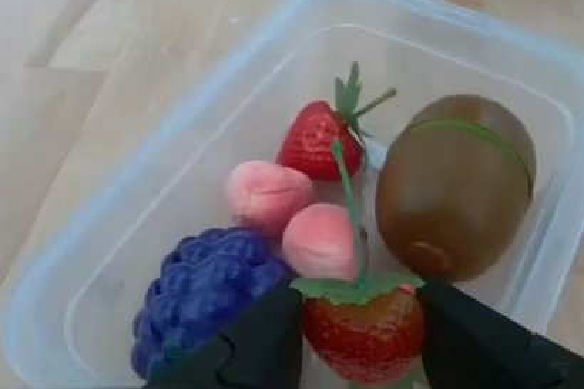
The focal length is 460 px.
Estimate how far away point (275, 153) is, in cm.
20.2
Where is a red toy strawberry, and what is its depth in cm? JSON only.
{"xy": [362, 314], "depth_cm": 9.4}
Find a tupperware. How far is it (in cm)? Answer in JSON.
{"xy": [430, 49], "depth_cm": 18.8}
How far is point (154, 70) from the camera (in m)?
0.236
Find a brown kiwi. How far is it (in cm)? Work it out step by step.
Position in the image: (456, 174)
Endpoints: (385, 162), (525, 212)
Span in pixels = √((525 - 385)² + (212 - 162)²) = 149 px
Actual span ≈ 4.6 cm
Depth = focal length · actual span / span in pixels = 460 · 4.6 / 149 = 14.2 cm
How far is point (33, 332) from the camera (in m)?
0.168
